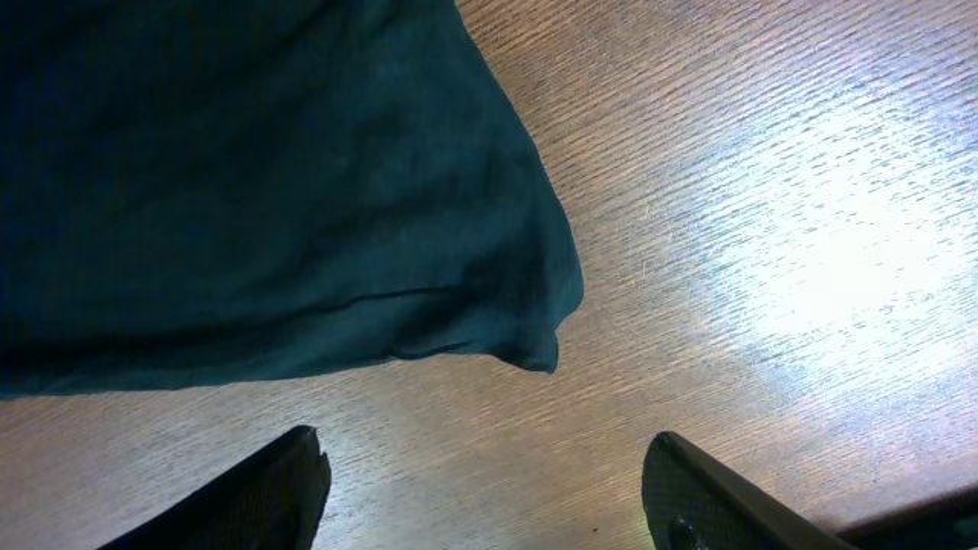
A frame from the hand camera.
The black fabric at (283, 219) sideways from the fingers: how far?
0.073 m to the left
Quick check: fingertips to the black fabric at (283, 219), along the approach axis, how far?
0.098 m
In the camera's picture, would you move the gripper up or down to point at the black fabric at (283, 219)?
up
